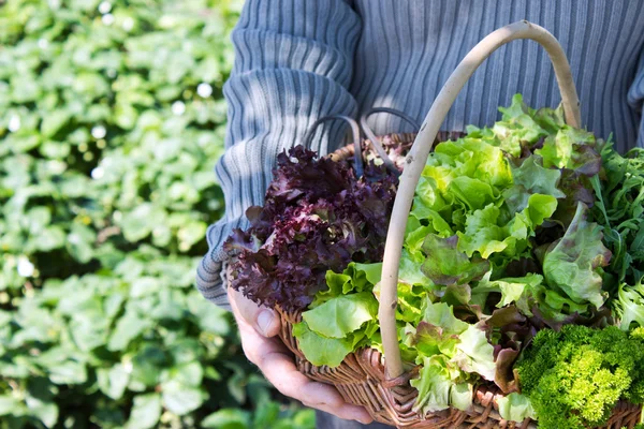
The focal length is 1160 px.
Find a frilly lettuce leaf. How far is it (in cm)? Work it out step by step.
Pixel: (577, 261)
Edges: (576, 301), (580, 203)
Apparent size = √((580 - 576)² + (301 - 203)²) = 98 px
Actual size ≈ 8.5 cm
Distance = focal length · actual size / apparent size = 1160 · 8.5 / 98 = 100.6 cm
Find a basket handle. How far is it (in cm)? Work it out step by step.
Pixel: (426, 146)
Edges: (388, 374), (529, 24)
Apparent size = √((529 - 388)² + (374 - 24)²) = 377 px
Actual size ≈ 30.8 cm
Distance = focal length · actual size / apparent size = 1160 · 30.8 / 377 = 94.8 cm
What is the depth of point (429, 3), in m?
1.21
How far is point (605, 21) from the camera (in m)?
1.13
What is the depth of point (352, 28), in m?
1.31
